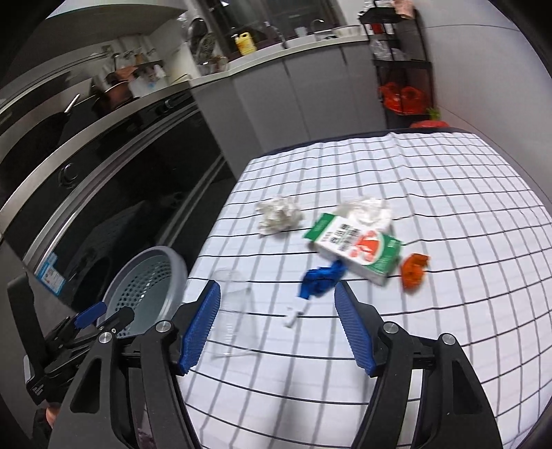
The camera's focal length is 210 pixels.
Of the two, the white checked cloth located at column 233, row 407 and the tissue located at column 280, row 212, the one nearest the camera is the white checked cloth.
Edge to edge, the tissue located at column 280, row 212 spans 2.4 inches.
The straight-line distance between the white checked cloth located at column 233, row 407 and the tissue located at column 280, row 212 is 10.5 inches.
